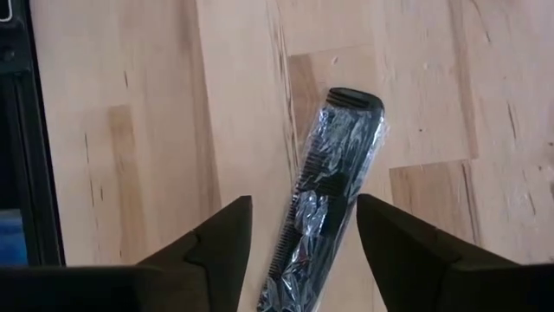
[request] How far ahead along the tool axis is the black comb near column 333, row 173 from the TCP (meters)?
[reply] 0.032 m
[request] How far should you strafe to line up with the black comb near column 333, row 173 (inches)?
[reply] 0.6 in right
